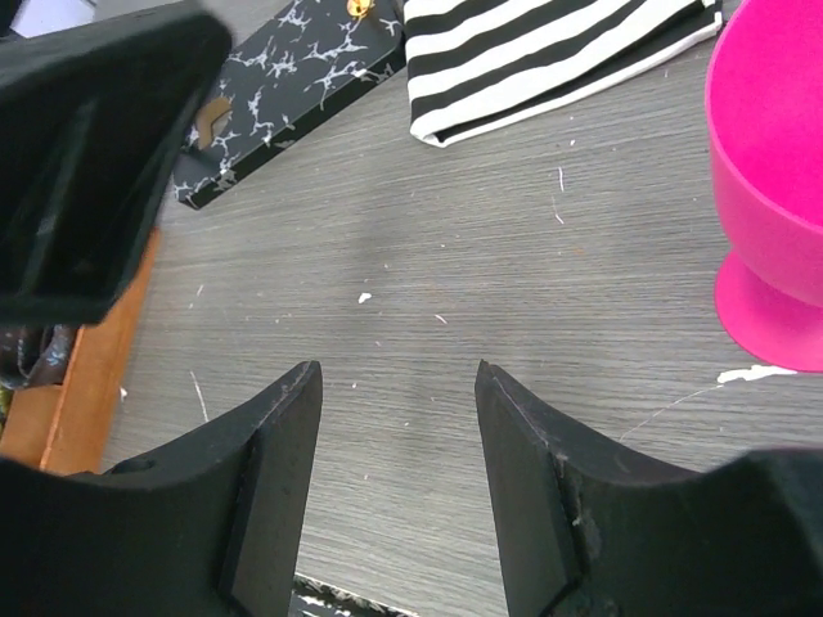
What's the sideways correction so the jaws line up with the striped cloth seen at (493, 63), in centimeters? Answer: For the striped cloth seen at (493, 63): 6.3 cm right.
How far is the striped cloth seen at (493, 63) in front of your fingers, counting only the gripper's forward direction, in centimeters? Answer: Still 27.2 cm.
